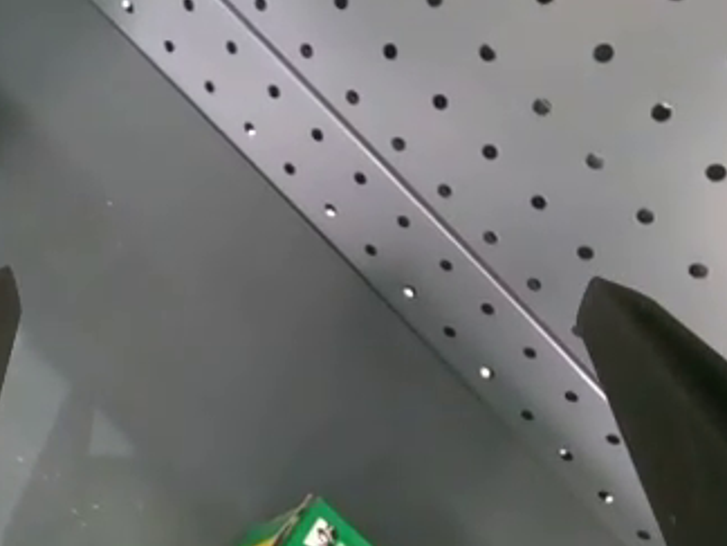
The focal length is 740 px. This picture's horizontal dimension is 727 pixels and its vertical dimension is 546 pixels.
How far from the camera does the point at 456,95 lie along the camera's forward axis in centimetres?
27.3

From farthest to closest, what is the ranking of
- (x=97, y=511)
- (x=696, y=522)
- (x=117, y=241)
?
(x=117, y=241) → (x=97, y=511) → (x=696, y=522)

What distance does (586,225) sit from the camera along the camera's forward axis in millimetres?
280

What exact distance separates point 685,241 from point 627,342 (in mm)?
167

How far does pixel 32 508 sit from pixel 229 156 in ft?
0.597

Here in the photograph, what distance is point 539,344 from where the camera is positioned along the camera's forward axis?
31.9cm

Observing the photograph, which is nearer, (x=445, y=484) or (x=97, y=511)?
(x=97, y=511)

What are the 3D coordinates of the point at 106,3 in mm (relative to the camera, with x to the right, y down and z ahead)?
(-115, -121, 325)

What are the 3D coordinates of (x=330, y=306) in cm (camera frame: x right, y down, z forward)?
(-1.5, 1.6, 33.7)

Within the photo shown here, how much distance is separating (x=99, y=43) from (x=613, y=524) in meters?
0.326

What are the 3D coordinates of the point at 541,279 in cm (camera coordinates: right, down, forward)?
(6.8, 0.3, 30.1)

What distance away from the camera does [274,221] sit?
340 mm

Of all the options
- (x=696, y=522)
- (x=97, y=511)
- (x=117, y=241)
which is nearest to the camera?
(x=696, y=522)

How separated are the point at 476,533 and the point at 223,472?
0.397 ft

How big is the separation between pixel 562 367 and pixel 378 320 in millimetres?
82

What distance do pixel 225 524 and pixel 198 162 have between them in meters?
0.161

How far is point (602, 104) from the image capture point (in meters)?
0.253

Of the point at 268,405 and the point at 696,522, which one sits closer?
the point at 696,522

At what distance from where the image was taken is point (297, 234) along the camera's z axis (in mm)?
343

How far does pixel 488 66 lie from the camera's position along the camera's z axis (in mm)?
262

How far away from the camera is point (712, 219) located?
259 mm

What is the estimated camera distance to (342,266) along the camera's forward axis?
348mm

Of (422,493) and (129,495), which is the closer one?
(129,495)
